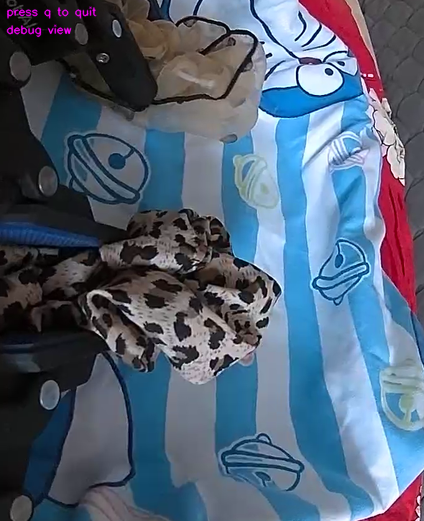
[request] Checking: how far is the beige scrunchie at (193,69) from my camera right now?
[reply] Its depth is about 5.7 inches.
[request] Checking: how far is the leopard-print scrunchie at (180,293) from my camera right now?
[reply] I'd say 3.8 inches.
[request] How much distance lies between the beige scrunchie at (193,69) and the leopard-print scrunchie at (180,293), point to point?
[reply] Somewhere around 4.0 inches.
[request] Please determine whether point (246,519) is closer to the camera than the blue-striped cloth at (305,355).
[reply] Yes.
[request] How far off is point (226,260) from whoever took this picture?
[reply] Estimated at 4.4 inches.
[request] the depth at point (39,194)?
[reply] Maybe 2.9 inches.
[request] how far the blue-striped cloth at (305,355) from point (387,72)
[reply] Close to 18.6 inches.
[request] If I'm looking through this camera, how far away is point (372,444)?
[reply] 6.0 inches, roughly.
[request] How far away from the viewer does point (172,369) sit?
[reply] Roughly 5.7 inches from the viewpoint.
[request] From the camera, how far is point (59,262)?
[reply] 3.7 inches.
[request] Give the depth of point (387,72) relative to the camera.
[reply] Depth: 18.2 inches.
